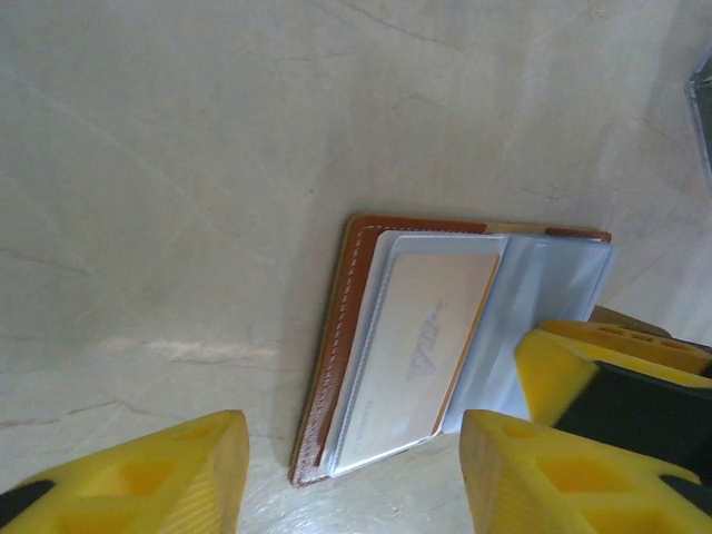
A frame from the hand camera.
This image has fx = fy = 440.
deeper object, the point at (471, 41) vs the point at (63, 77):
the point at (471, 41)
closest to lens, the point at (669, 102) or the point at (98, 419):
the point at (98, 419)
the point at (132, 308) range from camera:
4.0in
straight-line distance the point at (669, 102) to the point at (63, 77):
9.5in
camera depth of the point at (246, 175):
4.1in
